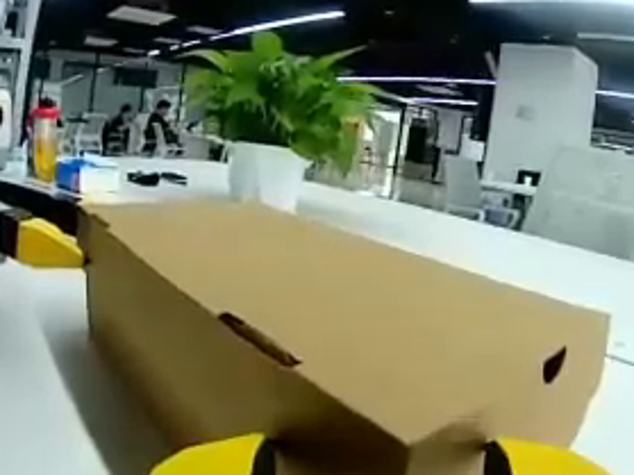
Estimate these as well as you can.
The image puts the surface at <37, 251> at a depth of 0.26 meters.
Looking at the surface at <248, 146> and the surface at <432, 60>, the one further back is the surface at <432, 60>.
The z-distance from the camera to the surface at <139, 69> is 5.23 meters.
The distance between the lens and the surface at <298, 467> is 0.12 meters.
The additional distance from the camera to the surface at <105, 119>, beyond the surface at <117, 394>, is 4.93 meters.
distance from the surface at <105, 119> to the surface at <298, 467> is roughly 5.84 meters
